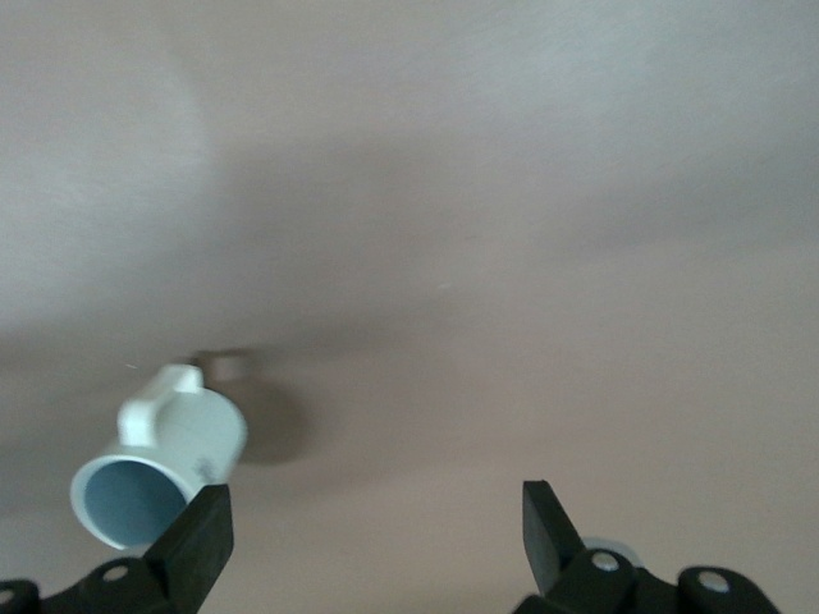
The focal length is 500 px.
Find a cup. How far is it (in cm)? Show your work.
Pixel: (183, 435)
Edge pixels: (83, 524), (224, 398)
Apparent size = √((224 - 83)² + (524 - 398)²) = 189 px
Real size ≈ 12.7 cm
Depth = focal length × real size / apparent size = 500 × 12.7 / 189 = 33.6 cm
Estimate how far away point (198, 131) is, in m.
0.331
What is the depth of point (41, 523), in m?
0.467
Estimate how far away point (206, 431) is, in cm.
36.1
